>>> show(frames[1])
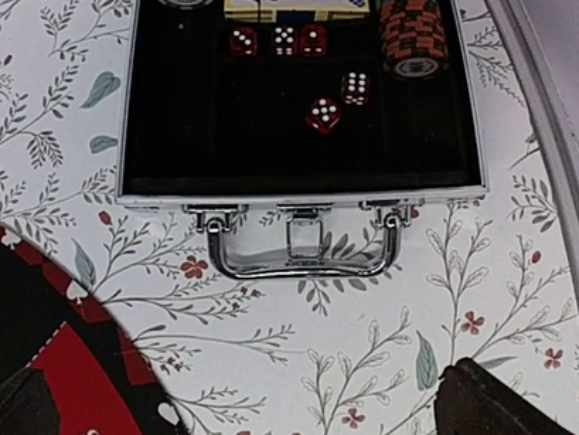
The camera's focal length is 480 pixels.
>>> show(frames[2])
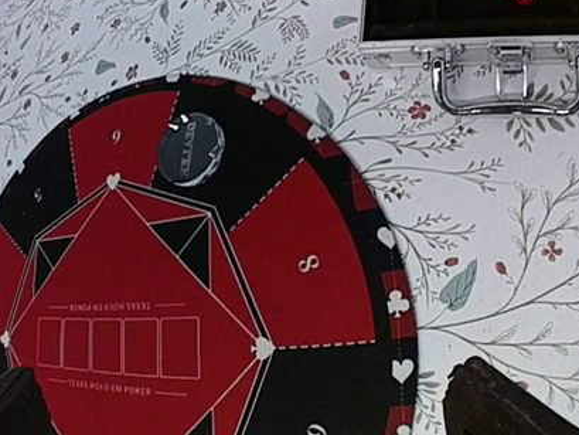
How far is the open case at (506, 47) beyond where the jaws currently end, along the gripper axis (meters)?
0.200 m.

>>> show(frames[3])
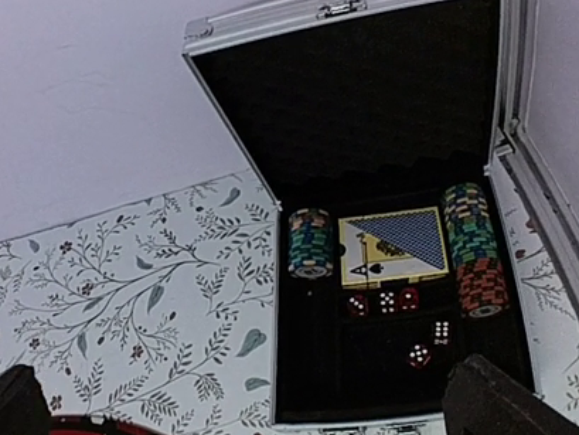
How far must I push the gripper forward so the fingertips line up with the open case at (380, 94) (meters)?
0.257 m.

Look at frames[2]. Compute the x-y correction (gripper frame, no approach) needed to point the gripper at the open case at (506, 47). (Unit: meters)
Right 0.163 m / up 0.032 m.

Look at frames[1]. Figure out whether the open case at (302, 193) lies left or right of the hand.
Right.

